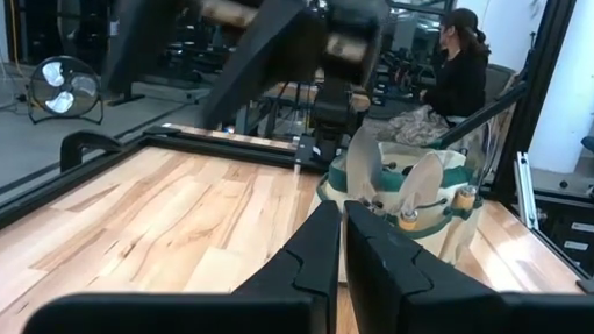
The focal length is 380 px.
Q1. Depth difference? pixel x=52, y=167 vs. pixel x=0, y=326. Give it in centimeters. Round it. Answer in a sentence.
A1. Pixel x=52, y=167 sits 244 cm further back.

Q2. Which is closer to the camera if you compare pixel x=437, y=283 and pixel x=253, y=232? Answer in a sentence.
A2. Pixel x=437, y=283 is closer.

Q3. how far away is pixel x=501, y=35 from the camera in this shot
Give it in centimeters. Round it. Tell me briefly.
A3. 370 cm from the camera.

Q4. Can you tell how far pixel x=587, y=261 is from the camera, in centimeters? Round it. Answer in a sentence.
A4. The camera is 80 cm from pixel x=587, y=261.

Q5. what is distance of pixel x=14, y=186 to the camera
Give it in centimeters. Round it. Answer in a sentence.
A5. It's roughly 241 cm from the lens.

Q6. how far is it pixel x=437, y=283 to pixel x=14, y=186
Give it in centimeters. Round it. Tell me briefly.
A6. Looks like 297 cm.

